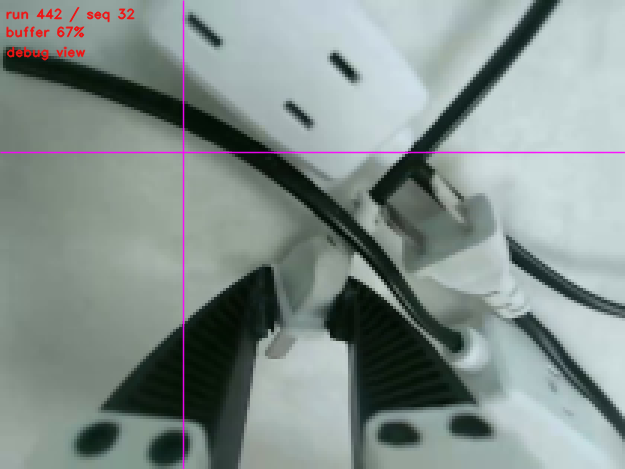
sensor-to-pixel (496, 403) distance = 0.14 m.
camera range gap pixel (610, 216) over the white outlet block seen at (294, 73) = 0.04 m.
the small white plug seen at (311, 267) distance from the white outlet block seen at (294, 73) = 0.05 m.
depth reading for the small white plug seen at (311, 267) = 0.12 m.
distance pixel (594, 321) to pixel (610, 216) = 0.04 m.
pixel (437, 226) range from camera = 0.13 m.
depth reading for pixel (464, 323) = 0.16 m.
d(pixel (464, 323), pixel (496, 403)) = 0.03 m.
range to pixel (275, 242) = 0.14 m.
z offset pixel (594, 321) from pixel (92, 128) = 0.04 m.
